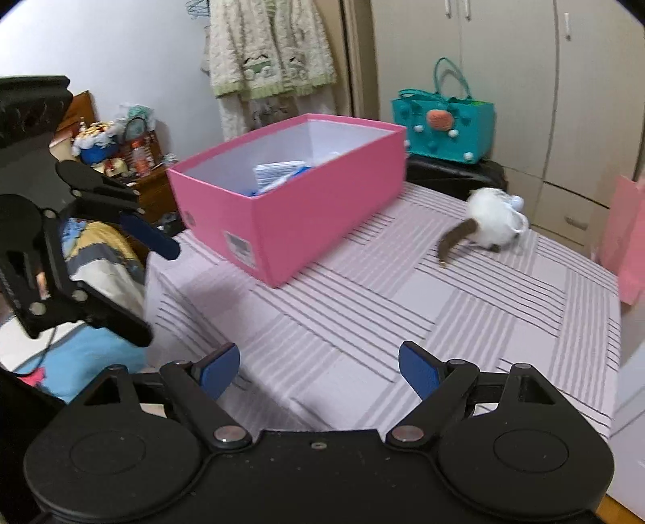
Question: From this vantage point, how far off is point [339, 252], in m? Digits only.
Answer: 0.361

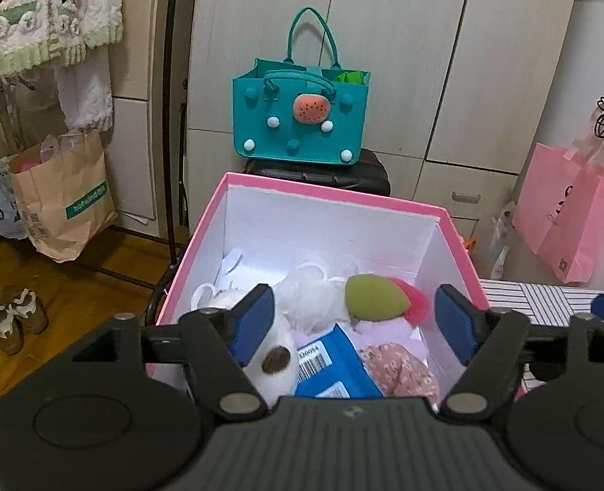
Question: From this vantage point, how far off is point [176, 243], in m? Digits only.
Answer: 1.207

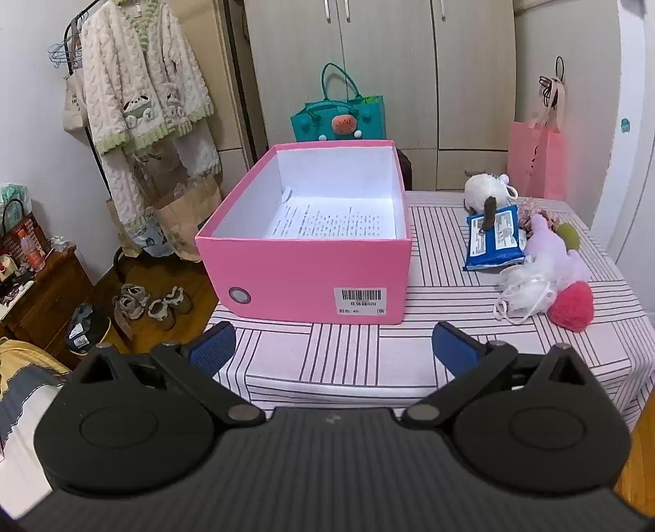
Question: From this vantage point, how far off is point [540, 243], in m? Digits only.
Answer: 0.308

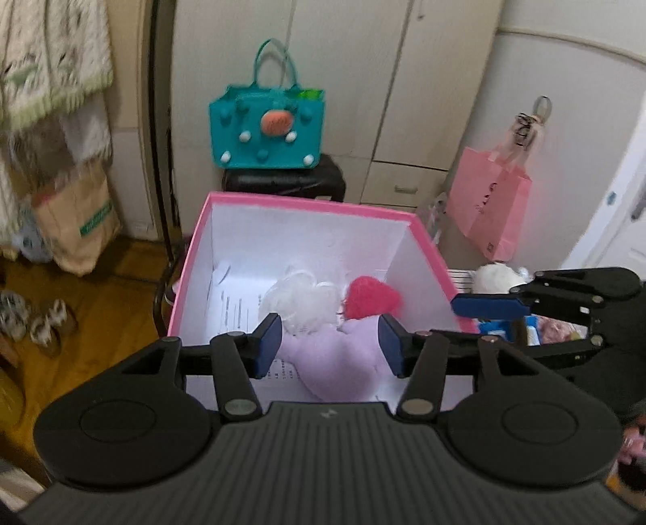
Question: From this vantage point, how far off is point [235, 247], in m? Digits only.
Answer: 0.294

